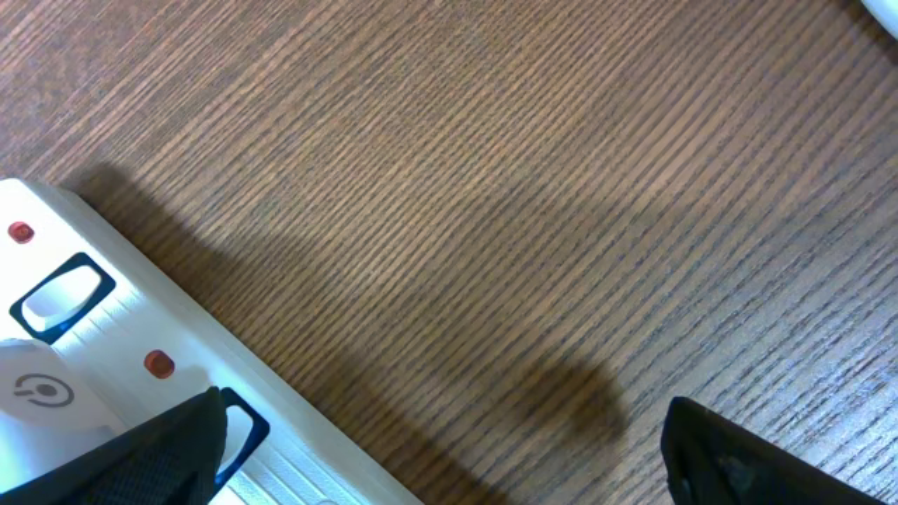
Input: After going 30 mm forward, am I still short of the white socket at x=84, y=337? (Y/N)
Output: N
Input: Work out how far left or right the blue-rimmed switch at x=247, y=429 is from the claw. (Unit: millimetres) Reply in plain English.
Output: The lateral offset of the blue-rimmed switch at x=247, y=429 from the gripper fingertips is 46 mm to the left.
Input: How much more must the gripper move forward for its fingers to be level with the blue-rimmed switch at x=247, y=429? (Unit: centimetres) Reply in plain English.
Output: The blue-rimmed switch at x=247, y=429 lies ahead of the gripper tips, along the gripper axis, by 0.6 cm.
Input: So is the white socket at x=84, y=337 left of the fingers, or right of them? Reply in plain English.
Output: Relative to my fingers, the white socket at x=84, y=337 is on my left.
